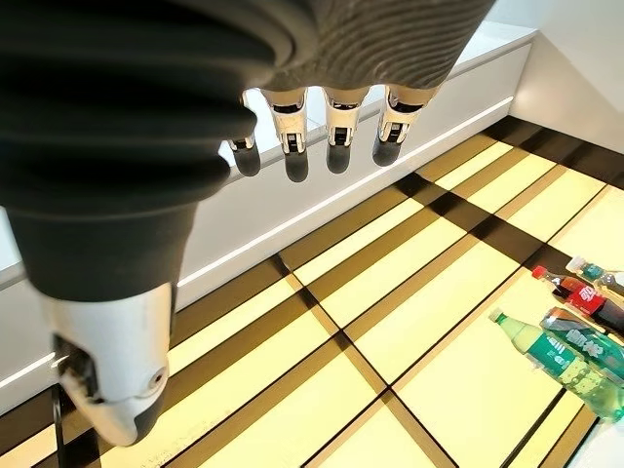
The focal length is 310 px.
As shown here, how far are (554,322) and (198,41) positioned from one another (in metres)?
0.735

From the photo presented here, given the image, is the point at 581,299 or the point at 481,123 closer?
the point at 581,299

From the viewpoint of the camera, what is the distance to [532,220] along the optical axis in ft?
3.055

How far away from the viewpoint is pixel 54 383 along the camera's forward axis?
74.7cm

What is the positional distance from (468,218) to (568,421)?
57.4 centimetres

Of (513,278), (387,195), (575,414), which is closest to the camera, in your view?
(575,414)

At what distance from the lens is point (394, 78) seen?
9.6 cm

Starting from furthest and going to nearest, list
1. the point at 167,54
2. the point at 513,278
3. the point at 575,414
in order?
the point at 513,278, the point at 575,414, the point at 167,54

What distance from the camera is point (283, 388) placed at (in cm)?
71.5

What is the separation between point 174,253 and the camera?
74 mm

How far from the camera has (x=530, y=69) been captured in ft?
3.545

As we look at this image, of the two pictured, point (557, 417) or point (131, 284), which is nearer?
point (131, 284)

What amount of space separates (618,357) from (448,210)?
579 millimetres

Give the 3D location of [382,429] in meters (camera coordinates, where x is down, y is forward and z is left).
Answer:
(0.374, 0.639, -0.176)

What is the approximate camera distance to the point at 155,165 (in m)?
0.061

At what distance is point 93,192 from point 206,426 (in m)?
0.759

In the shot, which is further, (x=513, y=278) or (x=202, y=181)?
(x=513, y=278)

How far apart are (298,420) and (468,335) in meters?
0.443

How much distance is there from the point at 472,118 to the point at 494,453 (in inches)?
41.25

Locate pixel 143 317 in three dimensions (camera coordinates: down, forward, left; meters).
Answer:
(0.017, 0.075, 0.037)

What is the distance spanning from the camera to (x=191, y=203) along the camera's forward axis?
0.070 metres

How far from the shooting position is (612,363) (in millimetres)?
502

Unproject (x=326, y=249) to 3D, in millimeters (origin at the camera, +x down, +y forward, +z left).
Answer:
(2, 961, -90)
